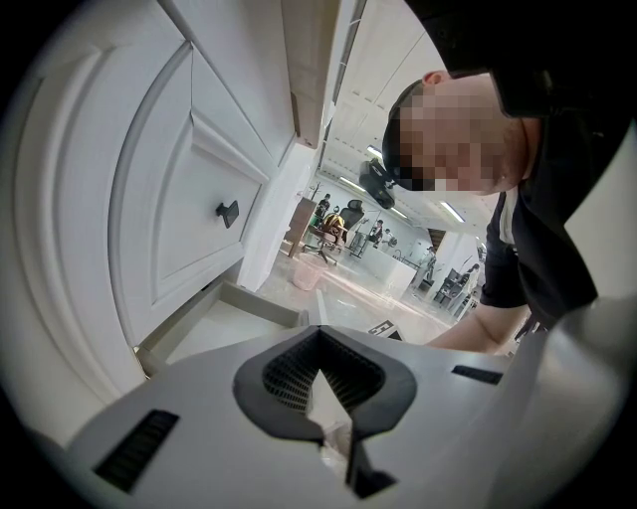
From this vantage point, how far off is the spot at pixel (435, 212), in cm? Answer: 487.5 centimetres
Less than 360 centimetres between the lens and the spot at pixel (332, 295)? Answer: Yes
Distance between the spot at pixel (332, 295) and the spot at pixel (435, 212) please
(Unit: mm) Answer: 5868 millimetres
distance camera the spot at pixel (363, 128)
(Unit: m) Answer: 2.803 metres
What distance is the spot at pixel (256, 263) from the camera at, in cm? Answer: 84.6 centimetres
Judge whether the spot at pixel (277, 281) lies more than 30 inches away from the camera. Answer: Yes
